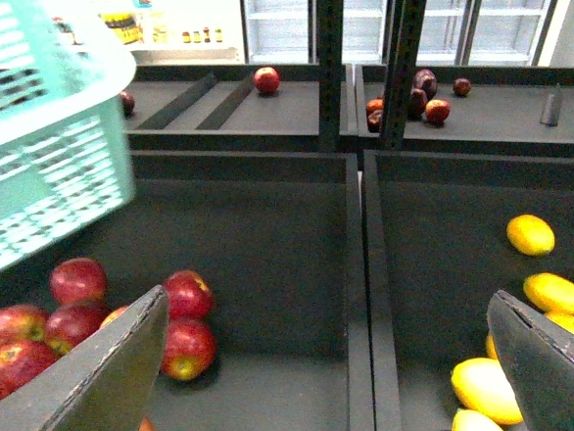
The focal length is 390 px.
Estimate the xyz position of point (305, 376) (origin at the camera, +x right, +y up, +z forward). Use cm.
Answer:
(2.4, -20.9, 50.4)

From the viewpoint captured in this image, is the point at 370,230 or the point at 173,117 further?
the point at 173,117

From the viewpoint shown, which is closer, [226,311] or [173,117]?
[226,311]

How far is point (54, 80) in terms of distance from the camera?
534mm

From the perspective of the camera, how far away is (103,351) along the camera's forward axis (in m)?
0.07

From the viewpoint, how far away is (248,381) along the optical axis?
1.642 feet

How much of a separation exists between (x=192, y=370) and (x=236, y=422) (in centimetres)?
8.1

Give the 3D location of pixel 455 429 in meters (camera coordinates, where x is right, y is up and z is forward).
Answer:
(0.181, -0.230, 0.411)

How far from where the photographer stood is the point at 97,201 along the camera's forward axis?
1.435 ft

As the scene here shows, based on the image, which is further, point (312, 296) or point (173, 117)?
point (173, 117)

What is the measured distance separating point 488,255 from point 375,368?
39.0 cm

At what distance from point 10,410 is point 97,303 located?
560mm

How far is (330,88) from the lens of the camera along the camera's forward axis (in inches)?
34.74

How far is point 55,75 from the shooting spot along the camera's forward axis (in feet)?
1.74

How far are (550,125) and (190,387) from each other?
1231 mm

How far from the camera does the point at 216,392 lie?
0.48 metres

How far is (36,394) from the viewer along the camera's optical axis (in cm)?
6.5

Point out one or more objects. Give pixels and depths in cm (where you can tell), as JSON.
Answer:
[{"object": "paler yellow fruit", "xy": [487, 387]}, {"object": "black partition", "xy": [355, 269], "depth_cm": 60.8}]
